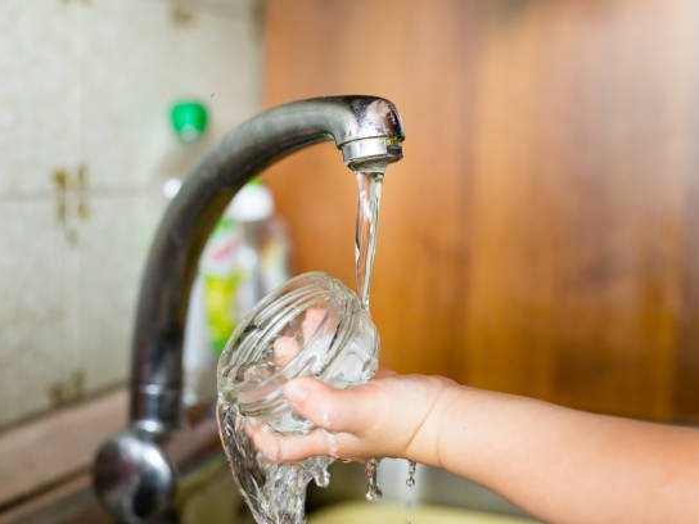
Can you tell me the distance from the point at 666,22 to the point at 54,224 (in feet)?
2.58

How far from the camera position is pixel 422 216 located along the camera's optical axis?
44.2 inches

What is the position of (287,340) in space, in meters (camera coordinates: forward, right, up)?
(0.41, -0.03, -0.04)

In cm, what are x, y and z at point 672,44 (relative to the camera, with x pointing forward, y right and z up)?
(104, 42, 28)

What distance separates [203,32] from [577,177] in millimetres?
527

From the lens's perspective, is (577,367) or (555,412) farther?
(577,367)

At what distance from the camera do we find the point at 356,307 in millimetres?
409

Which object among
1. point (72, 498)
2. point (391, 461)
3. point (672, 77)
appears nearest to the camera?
point (72, 498)

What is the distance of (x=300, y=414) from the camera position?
382mm

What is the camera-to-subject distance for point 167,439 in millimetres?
576

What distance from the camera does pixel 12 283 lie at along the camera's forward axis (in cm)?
72

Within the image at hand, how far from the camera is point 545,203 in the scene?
3.58ft

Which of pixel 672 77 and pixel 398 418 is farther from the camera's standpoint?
pixel 672 77

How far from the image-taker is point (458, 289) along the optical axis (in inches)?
44.2

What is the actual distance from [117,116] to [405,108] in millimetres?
424

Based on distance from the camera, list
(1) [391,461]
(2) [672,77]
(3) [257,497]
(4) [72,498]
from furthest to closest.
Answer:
1. (2) [672,77]
2. (1) [391,461]
3. (4) [72,498]
4. (3) [257,497]

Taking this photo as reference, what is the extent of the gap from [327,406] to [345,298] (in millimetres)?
65

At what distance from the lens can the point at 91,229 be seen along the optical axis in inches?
32.2

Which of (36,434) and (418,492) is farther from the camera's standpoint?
(418,492)

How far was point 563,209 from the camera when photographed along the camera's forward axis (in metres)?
1.09

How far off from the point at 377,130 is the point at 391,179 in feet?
2.44

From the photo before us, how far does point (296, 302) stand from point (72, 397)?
47cm

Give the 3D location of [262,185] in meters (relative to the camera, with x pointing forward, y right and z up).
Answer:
(1.13, -0.12, 0.11)
